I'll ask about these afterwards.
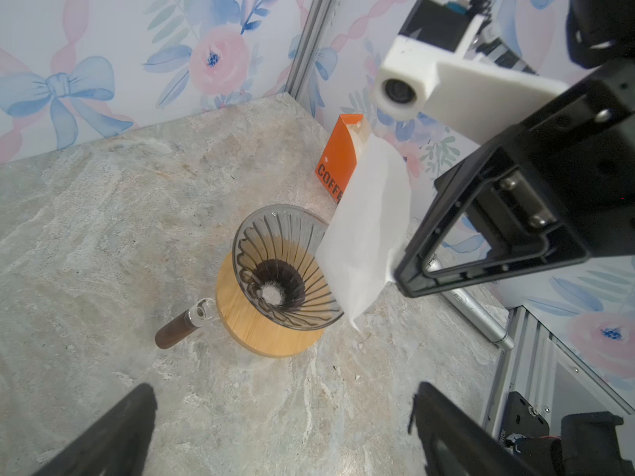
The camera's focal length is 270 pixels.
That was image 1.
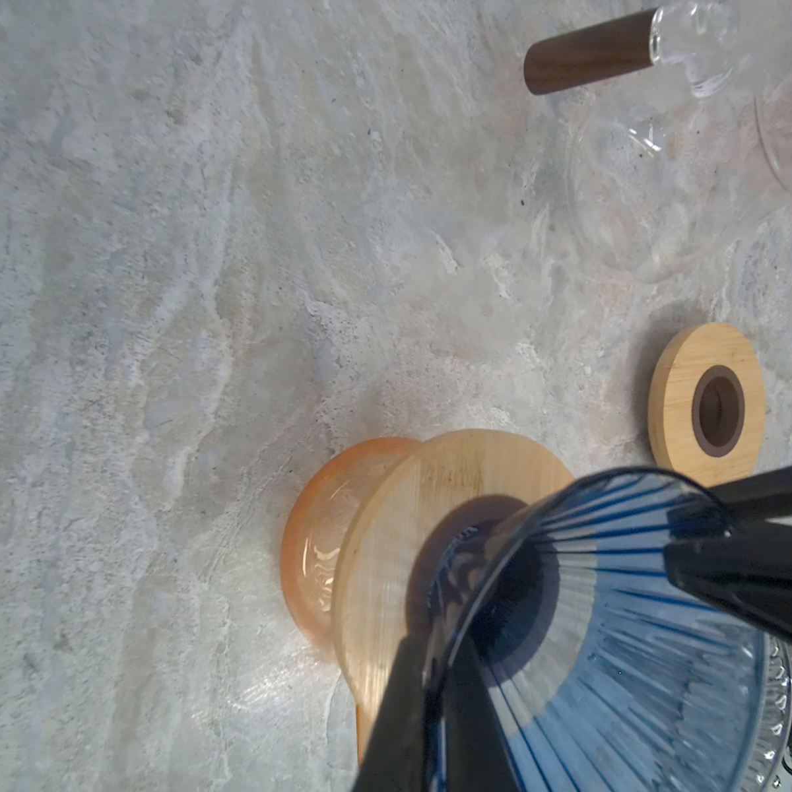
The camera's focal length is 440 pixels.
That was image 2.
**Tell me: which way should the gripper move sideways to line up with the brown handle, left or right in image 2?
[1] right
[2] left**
1

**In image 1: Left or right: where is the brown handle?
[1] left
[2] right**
1

